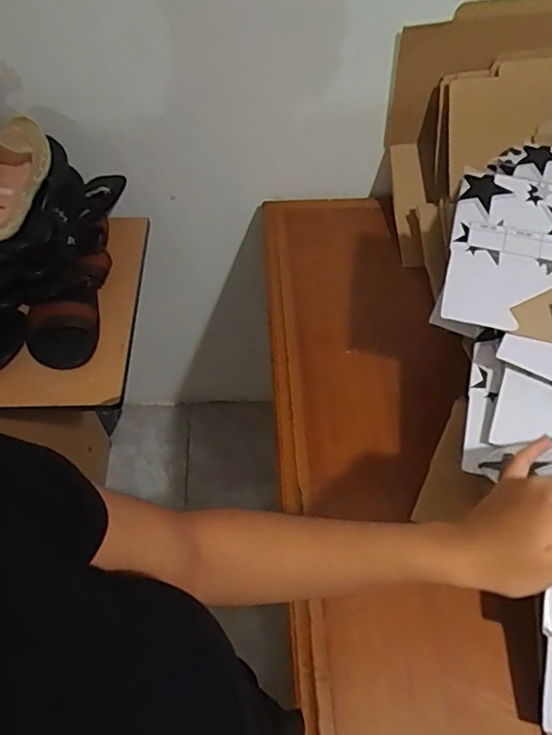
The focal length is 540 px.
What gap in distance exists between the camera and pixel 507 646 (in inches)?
22.77

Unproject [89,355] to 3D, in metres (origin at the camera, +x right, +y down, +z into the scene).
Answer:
(-0.282, -0.019, 0.814)

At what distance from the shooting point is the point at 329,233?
96.9 centimetres

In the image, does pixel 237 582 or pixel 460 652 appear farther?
pixel 460 652

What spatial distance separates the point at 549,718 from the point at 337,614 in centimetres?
21.3

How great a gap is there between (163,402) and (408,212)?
98.4 centimetres

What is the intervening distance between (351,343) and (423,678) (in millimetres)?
432

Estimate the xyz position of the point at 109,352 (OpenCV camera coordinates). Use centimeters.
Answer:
(-25.2, -2.3, 81.7)

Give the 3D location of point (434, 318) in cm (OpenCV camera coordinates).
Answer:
(18.3, -5.8, 63.1)

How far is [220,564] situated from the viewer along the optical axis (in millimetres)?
394

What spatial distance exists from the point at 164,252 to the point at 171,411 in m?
0.622

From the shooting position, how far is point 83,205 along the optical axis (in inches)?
35.67

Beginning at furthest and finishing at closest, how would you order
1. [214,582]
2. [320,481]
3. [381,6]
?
1. [381,6]
2. [320,481]
3. [214,582]

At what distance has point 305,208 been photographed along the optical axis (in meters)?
1.015

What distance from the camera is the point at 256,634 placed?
0.593 metres

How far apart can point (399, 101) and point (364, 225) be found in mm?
208

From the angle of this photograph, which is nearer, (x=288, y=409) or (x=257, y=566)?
(x=257, y=566)

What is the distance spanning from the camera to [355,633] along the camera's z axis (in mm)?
584

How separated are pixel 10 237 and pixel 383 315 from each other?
1.763ft

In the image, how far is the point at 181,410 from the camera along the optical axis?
5.305ft

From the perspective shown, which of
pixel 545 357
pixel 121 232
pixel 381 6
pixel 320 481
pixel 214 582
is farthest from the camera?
pixel 121 232

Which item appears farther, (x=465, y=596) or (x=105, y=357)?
(x=105, y=357)

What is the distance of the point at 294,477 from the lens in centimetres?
68.2
